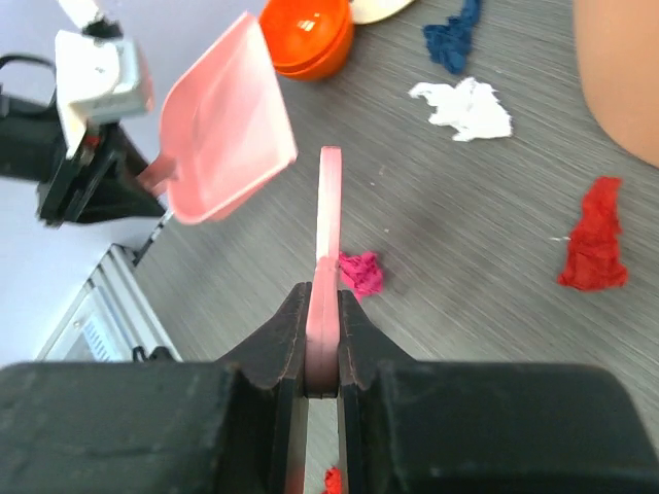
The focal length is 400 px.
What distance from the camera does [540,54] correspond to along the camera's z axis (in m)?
0.368

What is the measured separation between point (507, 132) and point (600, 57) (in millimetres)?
119

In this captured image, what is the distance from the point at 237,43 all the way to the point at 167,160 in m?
0.116

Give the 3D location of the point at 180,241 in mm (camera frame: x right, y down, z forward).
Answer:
(-209, -7, 560)

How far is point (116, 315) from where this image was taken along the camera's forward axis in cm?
59.0

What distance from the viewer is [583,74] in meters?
0.292

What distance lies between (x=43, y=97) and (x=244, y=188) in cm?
34.4

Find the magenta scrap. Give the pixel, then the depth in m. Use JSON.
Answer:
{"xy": [362, 274], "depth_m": 0.389}

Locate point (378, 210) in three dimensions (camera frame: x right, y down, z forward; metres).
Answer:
(0.049, -0.037, 0.416)

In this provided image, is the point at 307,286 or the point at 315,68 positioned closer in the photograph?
the point at 307,286

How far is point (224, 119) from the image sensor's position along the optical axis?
347 mm

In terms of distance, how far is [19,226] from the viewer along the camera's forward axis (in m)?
0.535

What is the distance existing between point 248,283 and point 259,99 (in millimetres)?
234

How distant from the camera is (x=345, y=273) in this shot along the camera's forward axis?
40.5 centimetres

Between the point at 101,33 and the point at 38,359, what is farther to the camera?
the point at 38,359

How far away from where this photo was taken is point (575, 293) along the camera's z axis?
31.2cm

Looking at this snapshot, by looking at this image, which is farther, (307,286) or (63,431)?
(307,286)

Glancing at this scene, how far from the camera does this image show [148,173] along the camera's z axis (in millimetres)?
358
